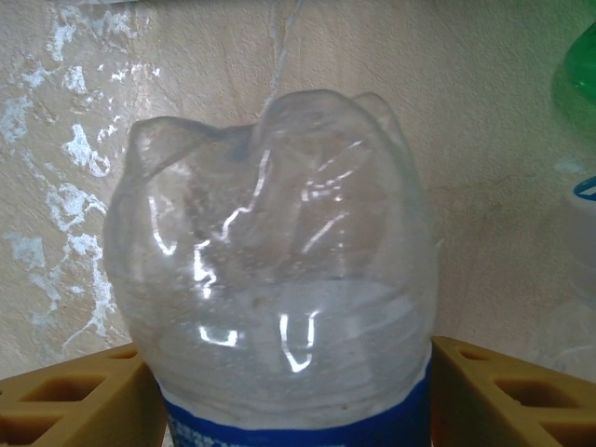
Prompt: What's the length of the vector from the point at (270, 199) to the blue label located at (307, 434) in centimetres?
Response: ~5.0 centimeters

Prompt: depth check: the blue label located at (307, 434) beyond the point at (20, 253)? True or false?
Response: false

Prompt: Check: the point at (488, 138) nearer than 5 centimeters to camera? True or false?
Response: false

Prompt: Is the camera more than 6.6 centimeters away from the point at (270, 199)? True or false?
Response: true

